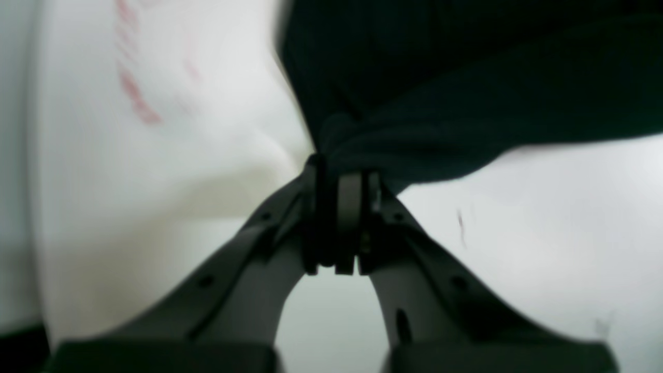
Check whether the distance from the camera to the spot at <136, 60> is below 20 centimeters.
no
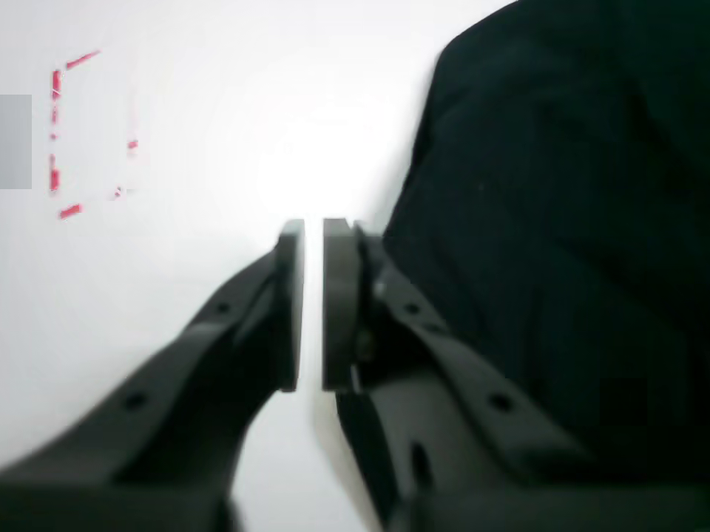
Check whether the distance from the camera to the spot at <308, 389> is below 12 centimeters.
no
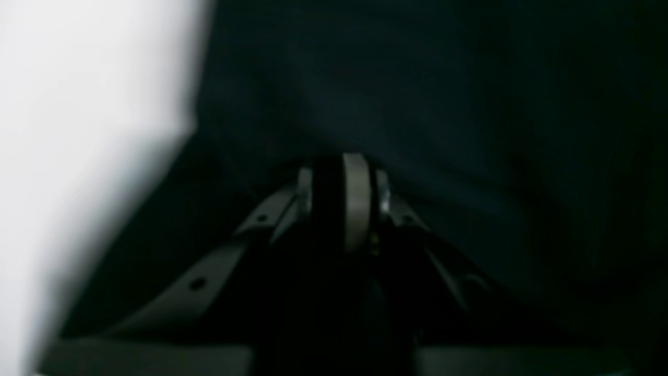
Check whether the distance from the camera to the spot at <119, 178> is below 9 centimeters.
no
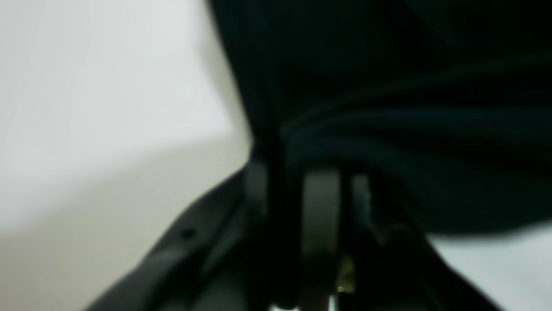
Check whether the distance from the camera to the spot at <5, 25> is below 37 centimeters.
yes
